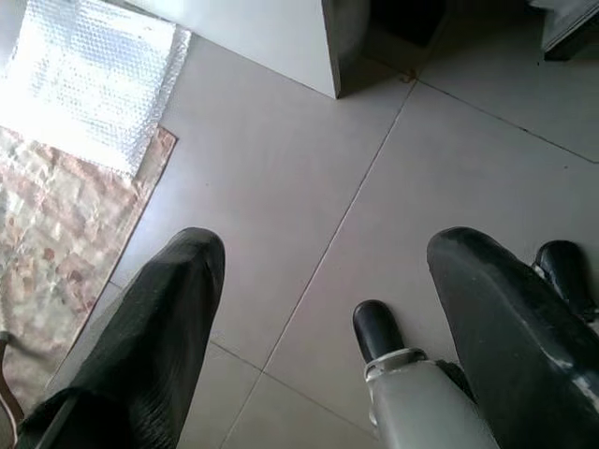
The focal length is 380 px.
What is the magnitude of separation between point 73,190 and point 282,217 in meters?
0.404

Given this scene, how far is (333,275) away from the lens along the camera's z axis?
0.659m

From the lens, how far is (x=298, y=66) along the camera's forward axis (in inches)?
21.76

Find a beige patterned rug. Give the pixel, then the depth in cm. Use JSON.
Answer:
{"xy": [57, 234], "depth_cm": 72.8}

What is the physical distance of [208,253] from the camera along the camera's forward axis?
0.284 ft

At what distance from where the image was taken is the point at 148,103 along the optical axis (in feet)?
2.221

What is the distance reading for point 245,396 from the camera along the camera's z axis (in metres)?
0.692

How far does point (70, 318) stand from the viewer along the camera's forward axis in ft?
2.399

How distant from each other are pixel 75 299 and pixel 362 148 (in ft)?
2.000

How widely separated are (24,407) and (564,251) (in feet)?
3.343

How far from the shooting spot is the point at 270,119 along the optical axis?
0.659 m

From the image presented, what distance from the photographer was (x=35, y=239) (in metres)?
0.736

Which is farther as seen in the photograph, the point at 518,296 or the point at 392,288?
the point at 392,288

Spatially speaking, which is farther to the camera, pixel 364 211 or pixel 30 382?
pixel 30 382

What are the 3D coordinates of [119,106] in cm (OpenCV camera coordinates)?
(-33.2, -21.7, 68.4)

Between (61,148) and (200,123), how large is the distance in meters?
0.278

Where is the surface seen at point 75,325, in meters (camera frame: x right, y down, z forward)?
(-0.438, 0.191, 0.730)
